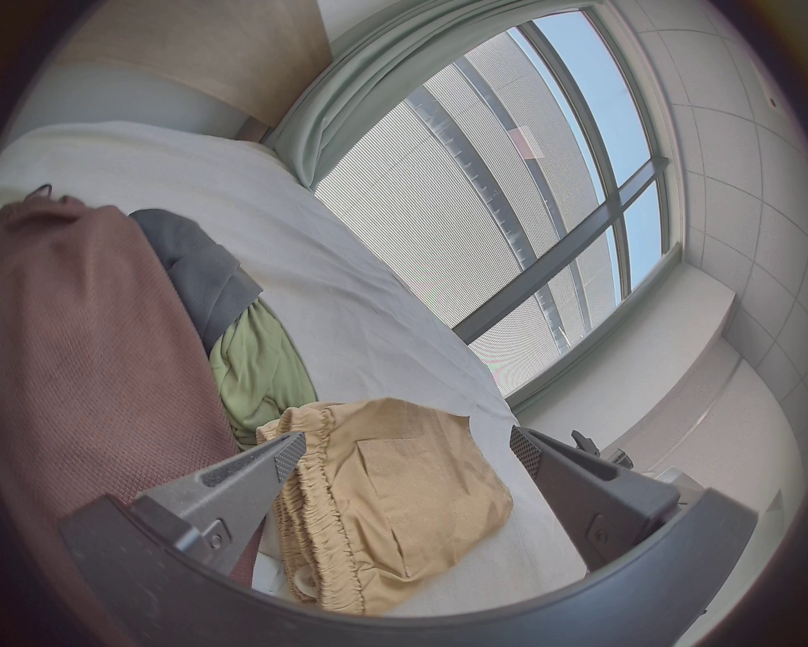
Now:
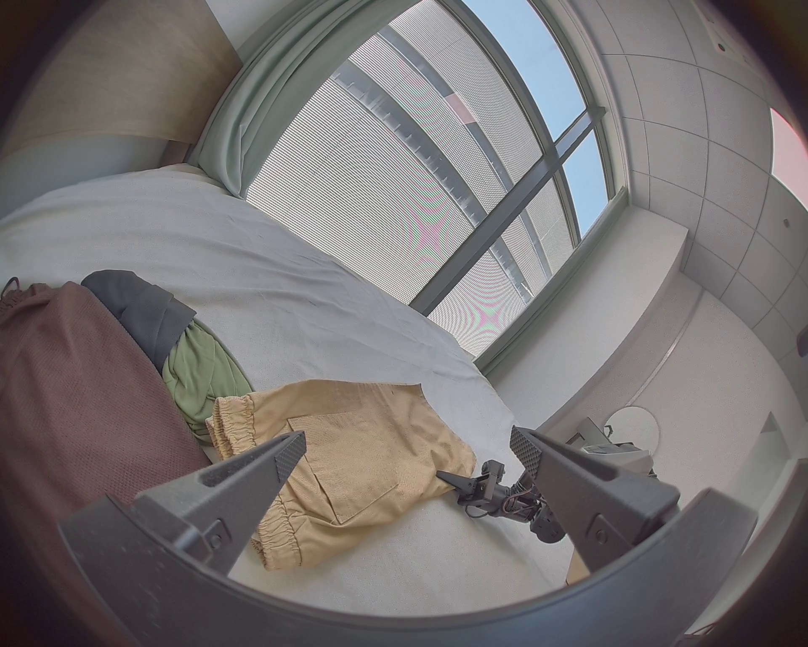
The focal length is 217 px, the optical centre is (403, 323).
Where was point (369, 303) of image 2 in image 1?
[421, 321]
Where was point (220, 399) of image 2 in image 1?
[293, 410]
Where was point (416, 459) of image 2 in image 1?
[470, 500]
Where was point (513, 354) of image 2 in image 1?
[544, 400]
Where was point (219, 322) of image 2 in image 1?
[283, 307]
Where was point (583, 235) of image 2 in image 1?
[634, 288]
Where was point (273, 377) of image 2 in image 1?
[335, 383]
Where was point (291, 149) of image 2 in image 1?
[367, 154]
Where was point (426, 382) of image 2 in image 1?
[471, 415]
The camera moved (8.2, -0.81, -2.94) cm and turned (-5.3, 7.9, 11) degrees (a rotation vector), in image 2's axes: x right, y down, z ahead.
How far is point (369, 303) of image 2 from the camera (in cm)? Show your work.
In image 1: (421, 321)
Lens distortion: small
Corrected for the turn = (421, 321) rotated by (5.3, -7.9, -11) degrees = (389, 300)
Parallax in x = 389 - 369 = 20 px
Pixels from centre = 389 - 403 = -14 px
Depth = (focal length * move right - pixels from centre * move ahead) / parallax = (217 * 8.2 - (-14) * (-2.94)) / 20 = (1779.4 - 41.16) / 20 = 1738.24 / 20 = 86.9 cm
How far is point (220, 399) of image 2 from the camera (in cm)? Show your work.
In image 1: (293, 410)
Lens distortion: too large to triangulate
Depth by eye ~ 14.2 cm
